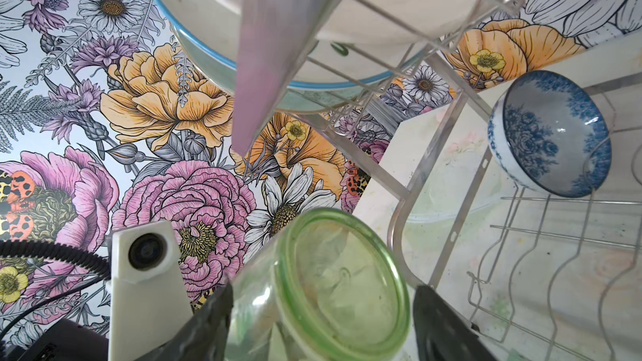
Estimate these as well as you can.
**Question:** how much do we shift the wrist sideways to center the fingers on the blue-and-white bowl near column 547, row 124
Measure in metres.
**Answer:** right by 0.254 meters

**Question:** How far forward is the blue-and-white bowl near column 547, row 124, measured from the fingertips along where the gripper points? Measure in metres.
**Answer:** 0.212 meters

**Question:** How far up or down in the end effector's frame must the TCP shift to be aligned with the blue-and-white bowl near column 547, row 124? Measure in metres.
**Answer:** down by 0.022 meters

